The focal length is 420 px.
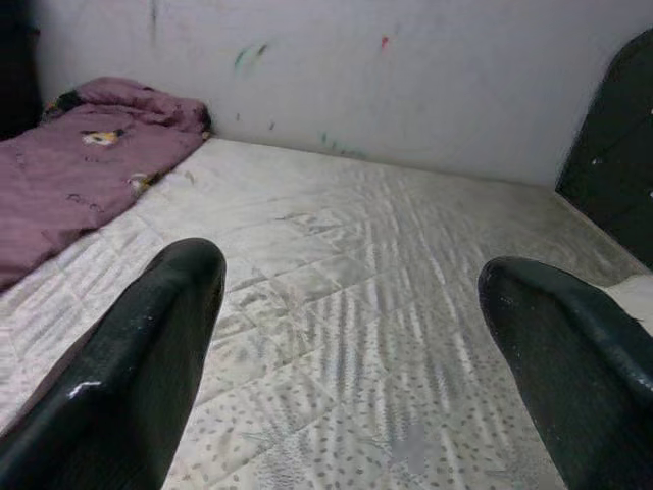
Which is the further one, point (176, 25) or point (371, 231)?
point (176, 25)

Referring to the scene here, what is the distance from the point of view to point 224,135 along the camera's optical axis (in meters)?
1.47

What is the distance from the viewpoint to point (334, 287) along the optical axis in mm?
787

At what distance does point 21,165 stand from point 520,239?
1260mm

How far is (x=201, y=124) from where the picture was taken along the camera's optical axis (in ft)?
4.47

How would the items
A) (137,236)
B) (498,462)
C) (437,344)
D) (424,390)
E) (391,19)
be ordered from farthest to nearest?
(391,19) > (137,236) > (437,344) > (424,390) > (498,462)

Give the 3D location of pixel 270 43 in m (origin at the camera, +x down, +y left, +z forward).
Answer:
(-0.648, 0.184, 1.332)

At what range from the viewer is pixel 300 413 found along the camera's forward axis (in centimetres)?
53.5

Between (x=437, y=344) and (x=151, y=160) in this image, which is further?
(x=151, y=160)

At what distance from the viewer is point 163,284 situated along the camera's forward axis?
0.244 feet

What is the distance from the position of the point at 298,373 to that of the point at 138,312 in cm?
55.5

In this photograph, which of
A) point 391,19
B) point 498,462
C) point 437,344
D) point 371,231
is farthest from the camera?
point 391,19

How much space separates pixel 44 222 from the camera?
79.8 centimetres

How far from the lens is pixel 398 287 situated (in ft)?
2.69

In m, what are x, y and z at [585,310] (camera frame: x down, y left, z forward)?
(0.011, -0.042, 0.068)

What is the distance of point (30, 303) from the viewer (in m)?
0.65

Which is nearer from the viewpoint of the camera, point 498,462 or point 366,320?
point 498,462

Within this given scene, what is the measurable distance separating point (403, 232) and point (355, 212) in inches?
5.51

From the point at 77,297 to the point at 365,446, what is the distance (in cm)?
50.6

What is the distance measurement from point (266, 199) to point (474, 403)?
702 mm

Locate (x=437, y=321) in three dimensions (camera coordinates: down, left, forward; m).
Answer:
(0.136, -0.195, 0.744)

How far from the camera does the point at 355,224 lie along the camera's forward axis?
3.375ft
